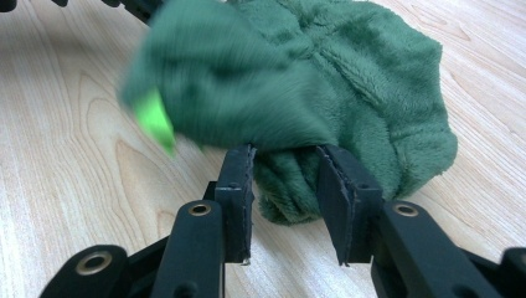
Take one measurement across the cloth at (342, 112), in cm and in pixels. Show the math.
True span ≈ 12.7 cm
Edge pixels: (166, 112), (445, 112)
Span in the image = 445 - 166 = 279 px
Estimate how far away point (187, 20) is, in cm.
12.3
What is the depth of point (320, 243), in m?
0.139
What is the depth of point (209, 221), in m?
0.064
